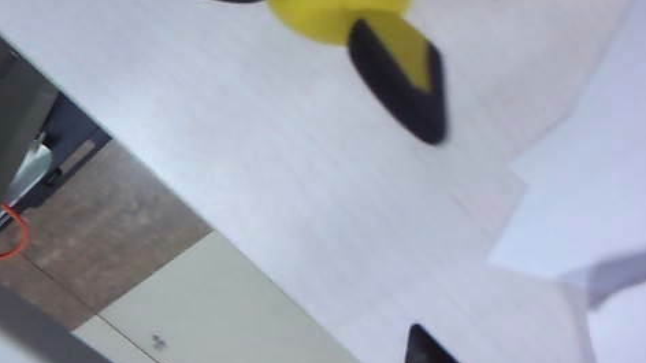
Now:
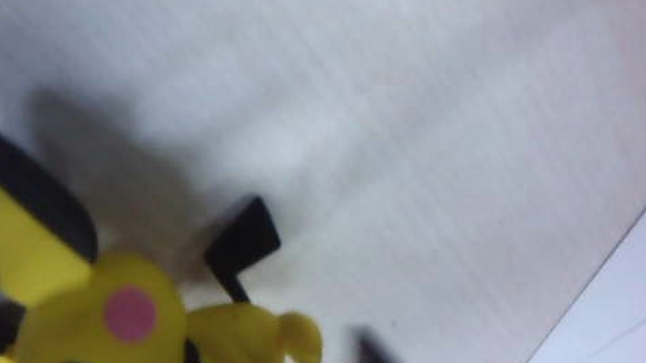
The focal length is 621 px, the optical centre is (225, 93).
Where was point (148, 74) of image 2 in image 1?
out of view
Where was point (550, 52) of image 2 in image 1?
out of view
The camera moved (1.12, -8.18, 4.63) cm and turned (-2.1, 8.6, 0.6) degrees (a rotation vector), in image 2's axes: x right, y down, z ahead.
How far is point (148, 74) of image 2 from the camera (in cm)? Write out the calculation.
Same point in image 1: out of view, so can't triangulate
Depth by eye ≈ 10.2 cm
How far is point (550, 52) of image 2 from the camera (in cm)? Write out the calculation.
Same point in image 1: out of view, so can't triangulate
Depth by eye ≈ 10.7 cm
